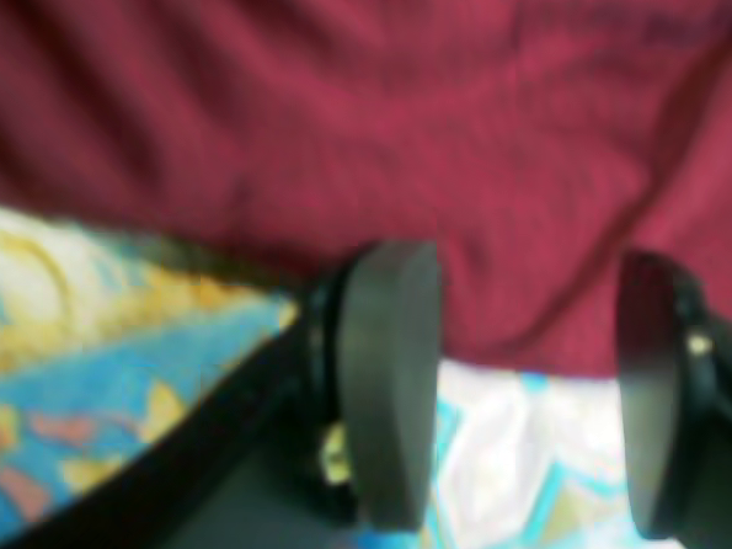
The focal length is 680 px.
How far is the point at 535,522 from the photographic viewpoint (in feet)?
0.527

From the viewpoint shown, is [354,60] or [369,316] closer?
[369,316]

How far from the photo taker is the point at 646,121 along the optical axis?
19.1 centimetres

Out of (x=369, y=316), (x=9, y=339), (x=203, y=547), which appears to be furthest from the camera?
(x=9, y=339)

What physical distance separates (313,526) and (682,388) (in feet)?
0.174

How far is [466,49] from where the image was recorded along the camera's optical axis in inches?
7.35

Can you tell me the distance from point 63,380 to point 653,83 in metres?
0.173

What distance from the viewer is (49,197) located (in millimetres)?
169

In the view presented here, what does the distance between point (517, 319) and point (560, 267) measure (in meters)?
0.019

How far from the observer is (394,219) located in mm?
175

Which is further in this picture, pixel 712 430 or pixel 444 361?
pixel 444 361

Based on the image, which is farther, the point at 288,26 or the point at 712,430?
the point at 288,26

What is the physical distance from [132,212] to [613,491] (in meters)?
0.135

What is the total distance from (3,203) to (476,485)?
12.4cm

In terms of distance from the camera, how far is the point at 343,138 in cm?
17.7

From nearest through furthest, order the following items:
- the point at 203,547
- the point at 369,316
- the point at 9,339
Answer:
1. the point at 203,547
2. the point at 369,316
3. the point at 9,339

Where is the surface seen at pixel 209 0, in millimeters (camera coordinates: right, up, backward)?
(-35, 64, -178)

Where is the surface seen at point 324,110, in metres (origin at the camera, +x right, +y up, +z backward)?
(-0.009, 0.040, -0.178)

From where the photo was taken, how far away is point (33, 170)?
0.554ft

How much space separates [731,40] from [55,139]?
19.0 cm

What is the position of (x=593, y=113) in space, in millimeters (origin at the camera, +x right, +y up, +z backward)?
(65, 46, -188)

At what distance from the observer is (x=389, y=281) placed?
9.4cm

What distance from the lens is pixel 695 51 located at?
20.0 cm
